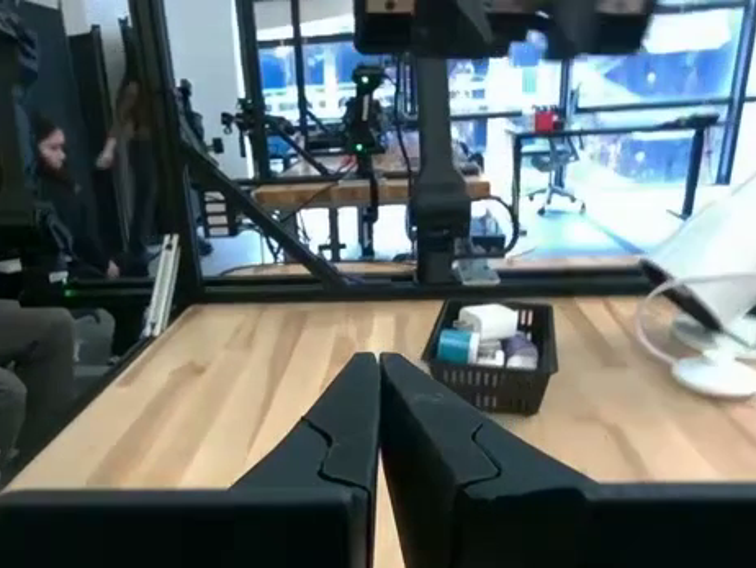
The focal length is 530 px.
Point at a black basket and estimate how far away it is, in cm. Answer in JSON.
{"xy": [499, 390], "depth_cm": 46.1}
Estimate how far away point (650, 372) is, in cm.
51.4
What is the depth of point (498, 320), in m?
0.523
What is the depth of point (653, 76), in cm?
373.6
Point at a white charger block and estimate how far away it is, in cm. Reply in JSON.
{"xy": [493, 320], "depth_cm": 52.1}
